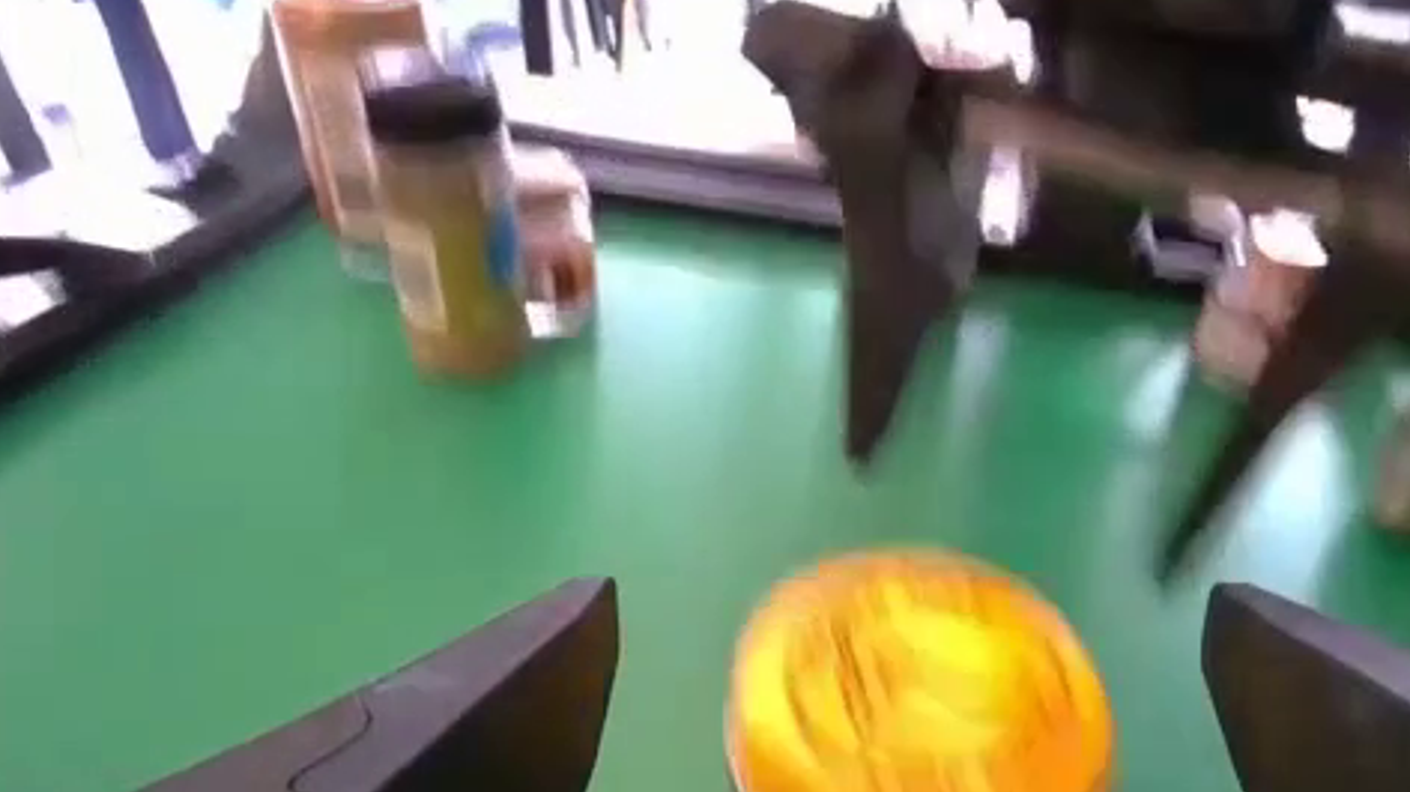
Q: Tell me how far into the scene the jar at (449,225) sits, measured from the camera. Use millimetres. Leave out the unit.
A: 320
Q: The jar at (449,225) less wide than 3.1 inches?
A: Yes.
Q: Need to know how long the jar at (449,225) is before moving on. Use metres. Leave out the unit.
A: 0.102
